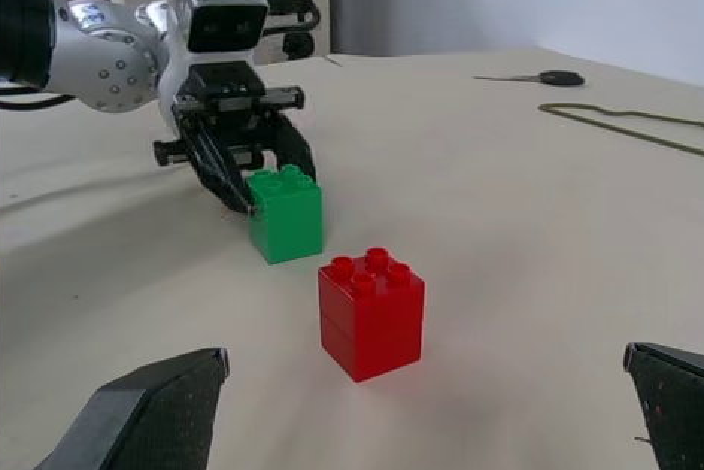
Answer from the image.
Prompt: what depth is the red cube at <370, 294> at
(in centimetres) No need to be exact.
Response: 22 cm

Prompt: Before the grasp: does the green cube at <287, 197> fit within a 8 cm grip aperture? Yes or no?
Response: Yes

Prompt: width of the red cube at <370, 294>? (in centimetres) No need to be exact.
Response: 4 cm

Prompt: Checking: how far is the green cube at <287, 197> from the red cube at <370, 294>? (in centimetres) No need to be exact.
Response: 11 cm

